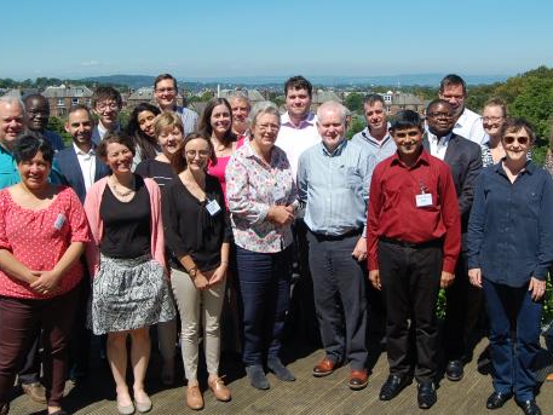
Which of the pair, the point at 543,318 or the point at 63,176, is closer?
the point at 63,176

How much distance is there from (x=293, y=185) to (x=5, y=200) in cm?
165

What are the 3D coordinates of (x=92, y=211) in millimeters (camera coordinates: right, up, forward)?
(-1028, -20, 3620)

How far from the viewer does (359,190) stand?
399 cm

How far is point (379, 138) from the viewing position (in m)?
4.34

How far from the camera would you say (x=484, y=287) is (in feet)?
12.0

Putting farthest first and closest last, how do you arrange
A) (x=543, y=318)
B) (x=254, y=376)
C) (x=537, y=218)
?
(x=543, y=318)
(x=254, y=376)
(x=537, y=218)

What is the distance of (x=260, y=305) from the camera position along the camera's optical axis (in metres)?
4.06

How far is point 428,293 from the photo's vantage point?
3.72 meters

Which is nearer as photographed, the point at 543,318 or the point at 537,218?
the point at 537,218

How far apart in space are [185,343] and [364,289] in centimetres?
118

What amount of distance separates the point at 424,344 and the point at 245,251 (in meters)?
1.23

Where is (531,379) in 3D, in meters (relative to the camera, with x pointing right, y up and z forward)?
(1.48, -1.00, 3.64)

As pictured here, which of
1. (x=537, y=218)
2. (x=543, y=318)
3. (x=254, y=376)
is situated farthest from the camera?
(x=543, y=318)

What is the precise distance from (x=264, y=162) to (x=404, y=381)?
1.64m

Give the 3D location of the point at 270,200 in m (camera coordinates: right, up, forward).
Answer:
(-0.04, 0.04, 3.92)

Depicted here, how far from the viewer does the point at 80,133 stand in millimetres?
4045

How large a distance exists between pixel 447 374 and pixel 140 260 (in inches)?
82.9

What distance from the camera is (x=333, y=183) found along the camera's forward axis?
393cm

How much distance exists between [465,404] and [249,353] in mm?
1380

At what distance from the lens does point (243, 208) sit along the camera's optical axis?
151 inches

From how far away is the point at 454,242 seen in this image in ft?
12.0
